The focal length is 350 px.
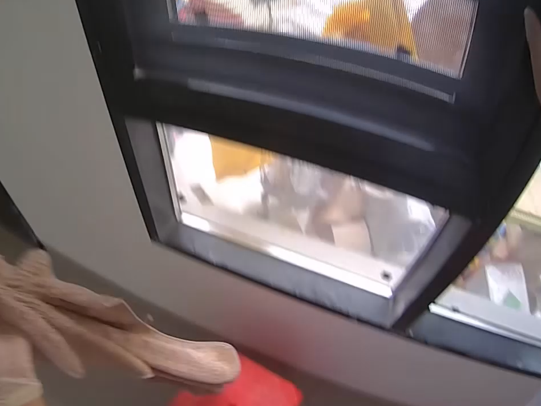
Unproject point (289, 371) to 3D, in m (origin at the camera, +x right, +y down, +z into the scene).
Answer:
(0.102, 0.596, 1.162)

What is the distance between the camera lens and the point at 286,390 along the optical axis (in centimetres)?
79.2

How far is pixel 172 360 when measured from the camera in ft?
1.865

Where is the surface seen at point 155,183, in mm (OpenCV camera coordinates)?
(-265, -45, 780)

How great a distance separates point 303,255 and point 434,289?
0.349m

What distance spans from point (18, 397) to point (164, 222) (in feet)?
2.192

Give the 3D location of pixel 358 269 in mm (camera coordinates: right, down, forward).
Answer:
(237, 169, 887)

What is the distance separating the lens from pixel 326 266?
0.875 m

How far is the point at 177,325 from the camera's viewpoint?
1229 mm

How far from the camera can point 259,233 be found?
92.6 centimetres

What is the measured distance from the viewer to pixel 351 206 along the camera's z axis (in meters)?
1.221

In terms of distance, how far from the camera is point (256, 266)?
853mm

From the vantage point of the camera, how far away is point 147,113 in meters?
0.584

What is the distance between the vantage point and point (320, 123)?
1.767ft
